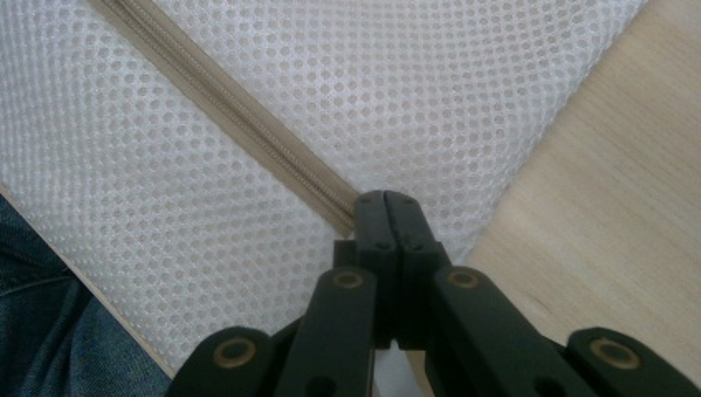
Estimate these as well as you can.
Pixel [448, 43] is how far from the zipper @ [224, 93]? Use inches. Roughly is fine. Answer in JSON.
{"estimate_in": 3}
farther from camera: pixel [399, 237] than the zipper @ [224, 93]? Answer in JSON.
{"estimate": false}
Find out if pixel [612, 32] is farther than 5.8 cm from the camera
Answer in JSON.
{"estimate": true}
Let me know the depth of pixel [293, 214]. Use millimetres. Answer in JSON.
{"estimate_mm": 94}
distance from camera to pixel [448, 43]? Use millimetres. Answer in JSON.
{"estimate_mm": 115}
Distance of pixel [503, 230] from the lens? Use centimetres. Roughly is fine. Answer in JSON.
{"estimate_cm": 11}
